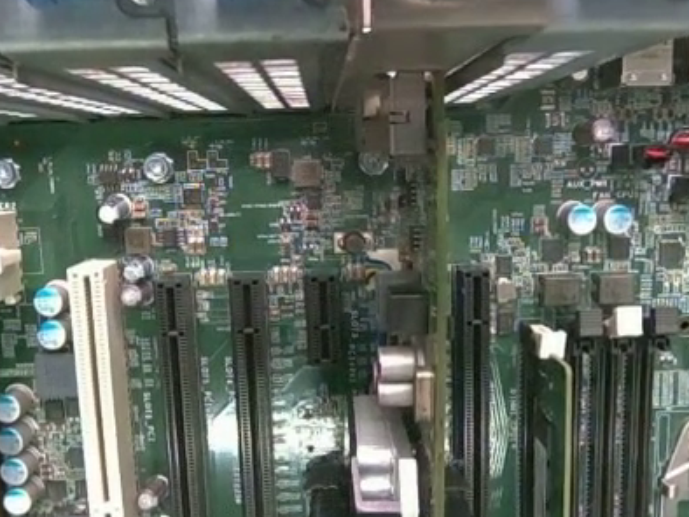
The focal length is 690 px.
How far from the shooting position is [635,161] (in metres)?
0.188

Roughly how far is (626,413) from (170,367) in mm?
132

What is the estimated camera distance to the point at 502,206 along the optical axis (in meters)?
0.191

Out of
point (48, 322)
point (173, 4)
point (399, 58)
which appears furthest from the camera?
point (48, 322)

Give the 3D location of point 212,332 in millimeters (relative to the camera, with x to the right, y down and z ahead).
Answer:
(-37, 21, 195)

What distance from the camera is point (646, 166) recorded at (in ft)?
0.590

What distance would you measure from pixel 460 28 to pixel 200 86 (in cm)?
5.4

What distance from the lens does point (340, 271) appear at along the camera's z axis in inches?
7.60

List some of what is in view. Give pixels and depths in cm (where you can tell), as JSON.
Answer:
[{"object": "green motherboard", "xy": [261, 199], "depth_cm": 19.1}, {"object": "gpu", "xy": [396, 374]}]

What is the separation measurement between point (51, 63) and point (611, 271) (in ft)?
0.517

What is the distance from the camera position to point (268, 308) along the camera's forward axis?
7.64 inches

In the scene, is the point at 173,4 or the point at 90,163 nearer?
the point at 173,4

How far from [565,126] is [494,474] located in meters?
0.102

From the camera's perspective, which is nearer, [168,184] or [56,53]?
[56,53]

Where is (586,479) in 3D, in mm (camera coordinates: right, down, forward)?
(71, 65, 201)

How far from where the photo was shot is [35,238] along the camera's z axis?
0.191 metres

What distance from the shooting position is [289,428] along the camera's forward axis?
199mm

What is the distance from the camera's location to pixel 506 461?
0.201 metres
